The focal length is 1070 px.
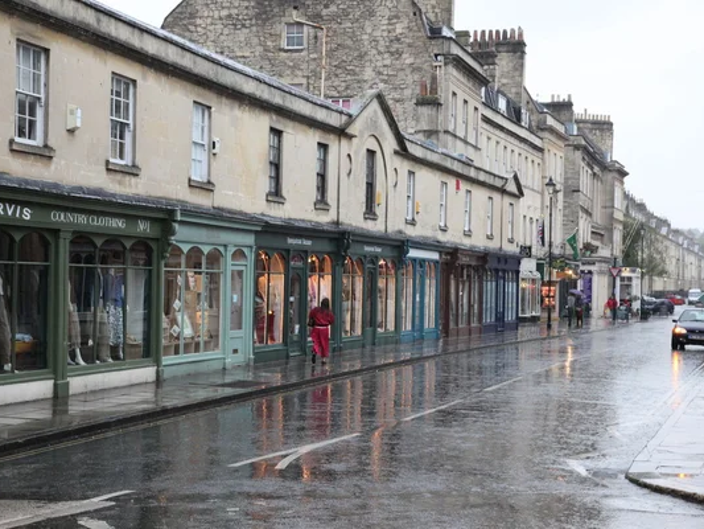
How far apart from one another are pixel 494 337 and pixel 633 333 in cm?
1255

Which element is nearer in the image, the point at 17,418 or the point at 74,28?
the point at 17,418

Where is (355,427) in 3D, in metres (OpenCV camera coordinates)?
(0.06, 2.50, 16.31)

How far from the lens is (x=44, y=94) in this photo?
1892 centimetres

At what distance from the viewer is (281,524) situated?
30.8ft

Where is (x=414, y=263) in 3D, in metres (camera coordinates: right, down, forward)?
(2.34, -0.02, 40.18)

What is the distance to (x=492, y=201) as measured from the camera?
2050 inches

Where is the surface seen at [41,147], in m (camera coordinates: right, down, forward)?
(-5.45, -2.05, 18.67)

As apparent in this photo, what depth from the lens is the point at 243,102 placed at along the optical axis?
2669cm

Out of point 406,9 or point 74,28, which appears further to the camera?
point 406,9

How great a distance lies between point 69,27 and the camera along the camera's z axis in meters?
19.3

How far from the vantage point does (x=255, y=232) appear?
2693 cm

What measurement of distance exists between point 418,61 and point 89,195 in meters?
30.9

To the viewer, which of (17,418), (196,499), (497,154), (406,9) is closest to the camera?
(196,499)

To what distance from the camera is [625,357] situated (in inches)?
1375

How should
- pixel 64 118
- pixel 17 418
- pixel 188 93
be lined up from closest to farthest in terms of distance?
1. pixel 17 418
2. pixel 64 118
3. pixel 188 93

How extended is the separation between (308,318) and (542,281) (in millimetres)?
44813

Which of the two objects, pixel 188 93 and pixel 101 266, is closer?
pixel 101 266

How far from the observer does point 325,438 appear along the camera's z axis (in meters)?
15.0

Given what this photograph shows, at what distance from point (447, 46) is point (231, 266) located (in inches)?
1025

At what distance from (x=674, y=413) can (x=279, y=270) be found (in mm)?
12945

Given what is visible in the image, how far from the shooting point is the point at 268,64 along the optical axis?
47.9 m

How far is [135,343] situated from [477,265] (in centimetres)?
2867
